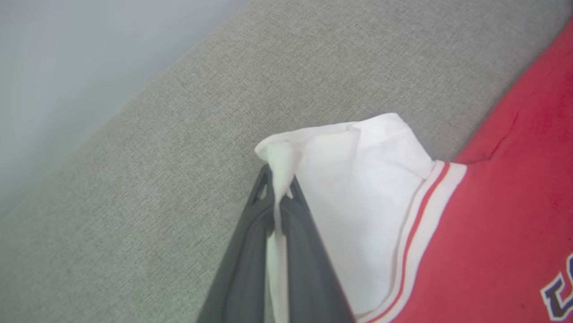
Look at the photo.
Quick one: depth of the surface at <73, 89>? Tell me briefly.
It's 29.9 centimeters away.
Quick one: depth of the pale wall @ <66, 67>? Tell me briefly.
It's 27.3 centimeters away.
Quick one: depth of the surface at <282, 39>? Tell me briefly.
It's 19.8 centimeters away.
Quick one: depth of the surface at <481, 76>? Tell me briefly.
It's 16.7 centimeters away.
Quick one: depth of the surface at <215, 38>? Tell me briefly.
It's 21.1 centimeters away.
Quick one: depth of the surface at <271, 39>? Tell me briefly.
It's 19.9 centimeters away.
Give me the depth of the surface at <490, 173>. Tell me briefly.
Looks like 14.6 centimeters.
